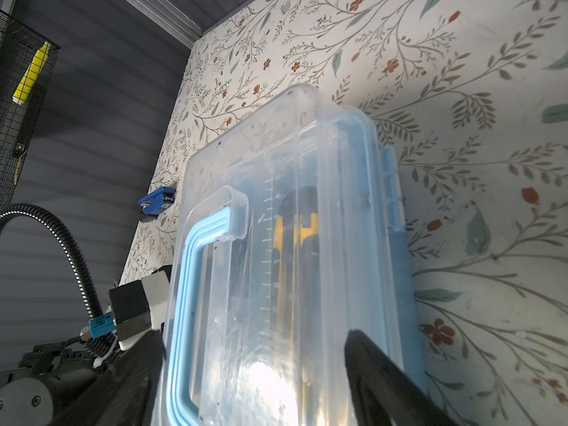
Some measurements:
The left/right gap between the gripper fingers and the light-blue handle measures 3 centimetres left.
The along-axis distance from the fingertips to the light-blue handle works out to 10 centimetres.
